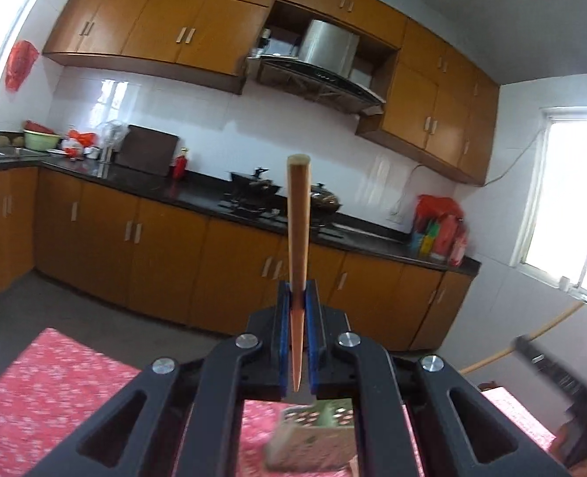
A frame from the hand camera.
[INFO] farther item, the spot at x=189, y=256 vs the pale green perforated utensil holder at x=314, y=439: The spot at x=189, y=256
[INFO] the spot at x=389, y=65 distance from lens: 1.53 meters
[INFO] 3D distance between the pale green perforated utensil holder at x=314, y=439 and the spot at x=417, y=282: 1.60 meters
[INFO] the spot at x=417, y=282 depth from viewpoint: 1.66 meters
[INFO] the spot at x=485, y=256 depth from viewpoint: 1.72 meters
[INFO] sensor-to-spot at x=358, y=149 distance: 1.93 meters
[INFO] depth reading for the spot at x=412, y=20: 1.35 meters
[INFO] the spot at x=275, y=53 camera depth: 1.61 meters
